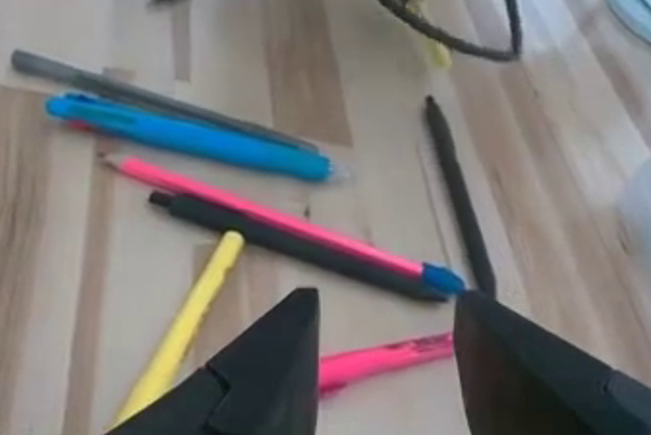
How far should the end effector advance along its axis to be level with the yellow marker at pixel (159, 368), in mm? 95
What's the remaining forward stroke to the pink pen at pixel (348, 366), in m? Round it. 0.12
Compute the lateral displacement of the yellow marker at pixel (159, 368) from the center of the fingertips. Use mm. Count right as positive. -72
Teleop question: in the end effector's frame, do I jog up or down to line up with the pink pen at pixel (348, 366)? down
